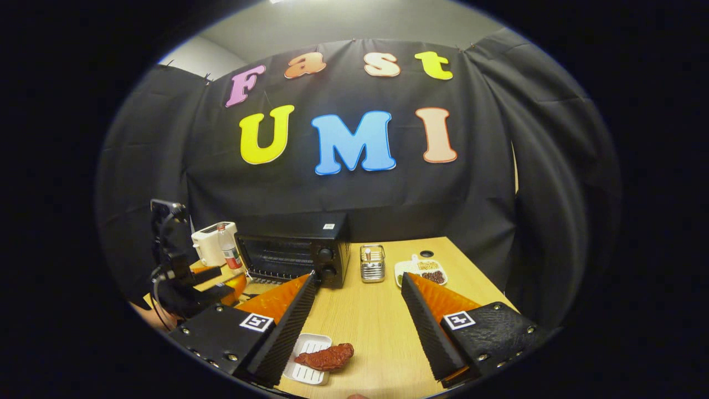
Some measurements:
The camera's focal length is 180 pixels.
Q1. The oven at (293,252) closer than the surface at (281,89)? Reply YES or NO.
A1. YES

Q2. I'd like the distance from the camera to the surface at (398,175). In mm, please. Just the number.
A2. 730

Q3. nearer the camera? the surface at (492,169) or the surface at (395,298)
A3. surface at (395,298)

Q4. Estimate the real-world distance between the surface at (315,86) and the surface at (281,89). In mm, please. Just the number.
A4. 194

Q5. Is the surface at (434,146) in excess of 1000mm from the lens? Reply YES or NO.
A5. NO

